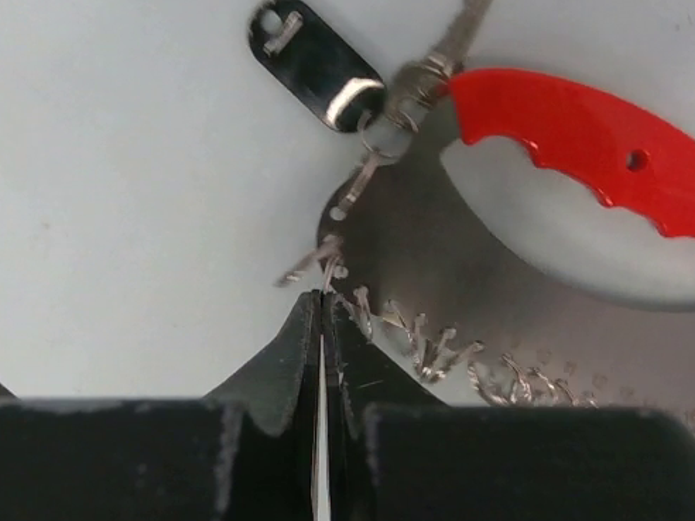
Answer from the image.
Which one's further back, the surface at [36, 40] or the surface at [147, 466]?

surface at [36, 40]

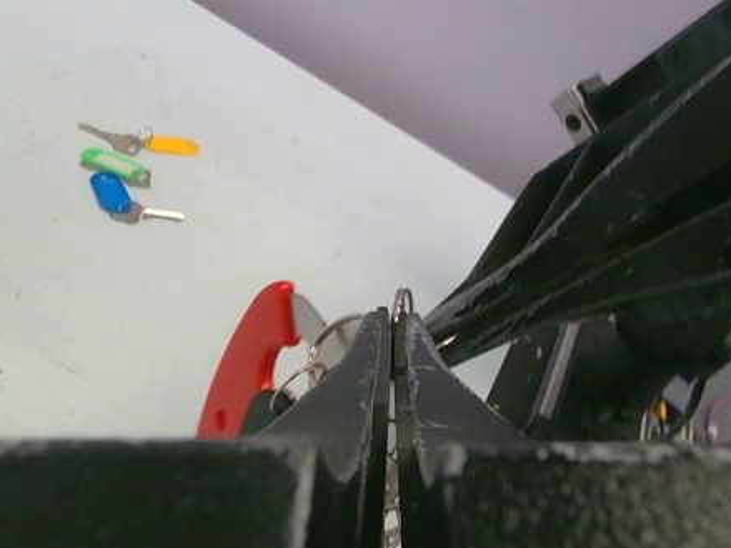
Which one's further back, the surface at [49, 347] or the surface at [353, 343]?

surface at [49, 347]

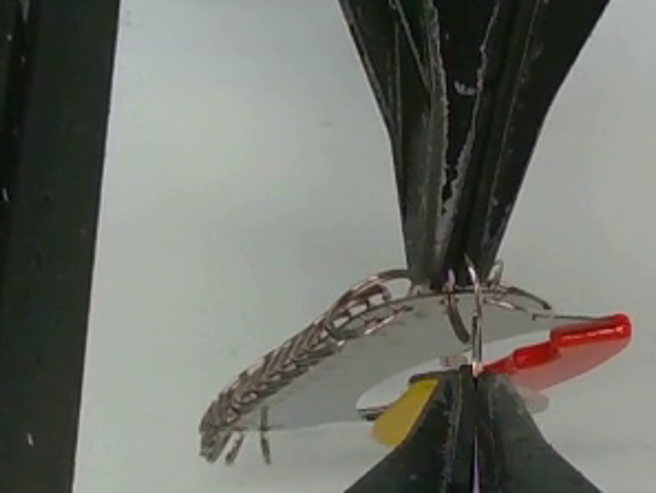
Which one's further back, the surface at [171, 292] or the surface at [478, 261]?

surface at [171, 292]

